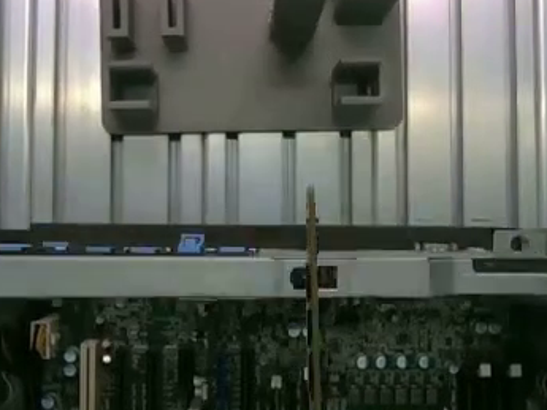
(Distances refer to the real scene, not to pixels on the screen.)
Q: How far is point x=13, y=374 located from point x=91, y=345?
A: Somewhere around 4.8 centimeters.
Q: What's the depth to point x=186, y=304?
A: Looks like 41.4 centimeters.
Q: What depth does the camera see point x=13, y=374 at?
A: It's about 38.2 centimeters away.
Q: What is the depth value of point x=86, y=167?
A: Maybe 43.4 centimeters.
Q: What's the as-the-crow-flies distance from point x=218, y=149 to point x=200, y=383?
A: Around 15.8 centimeters, point to point.
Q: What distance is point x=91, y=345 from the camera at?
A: 39.7 centimeters, roughly.
